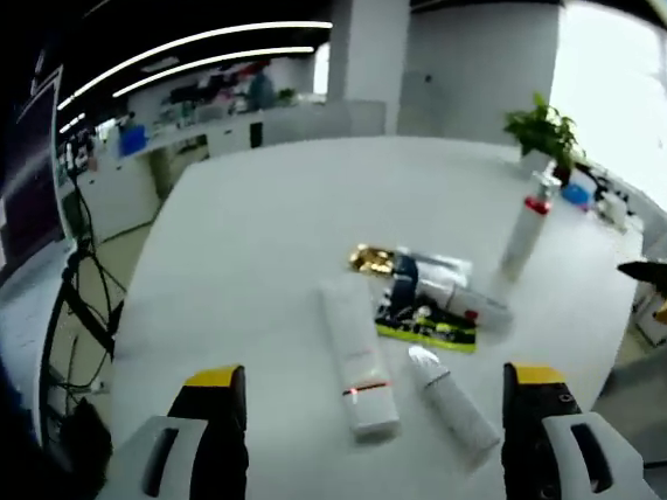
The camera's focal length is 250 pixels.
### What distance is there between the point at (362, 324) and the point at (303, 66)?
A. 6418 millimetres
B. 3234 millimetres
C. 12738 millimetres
A

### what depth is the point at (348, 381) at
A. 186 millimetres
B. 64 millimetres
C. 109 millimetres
A

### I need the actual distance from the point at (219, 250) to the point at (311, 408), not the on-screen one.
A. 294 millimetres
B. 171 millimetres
A

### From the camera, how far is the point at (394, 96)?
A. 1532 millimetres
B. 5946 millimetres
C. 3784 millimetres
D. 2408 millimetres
D

